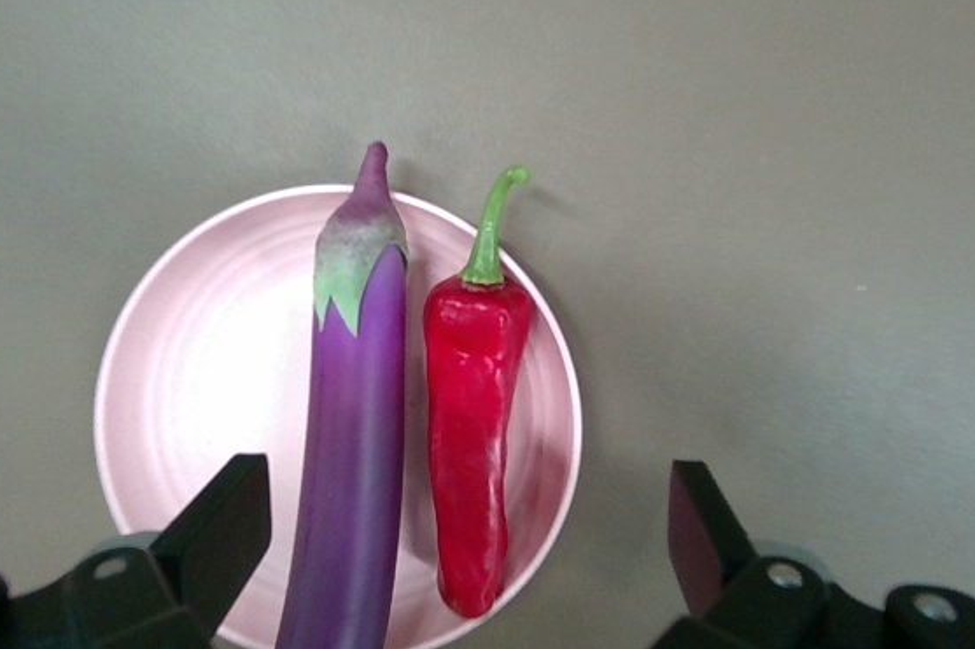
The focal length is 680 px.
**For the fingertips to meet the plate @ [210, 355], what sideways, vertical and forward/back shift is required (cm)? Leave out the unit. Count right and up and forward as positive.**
[-12.2, 0.1, 13.1]

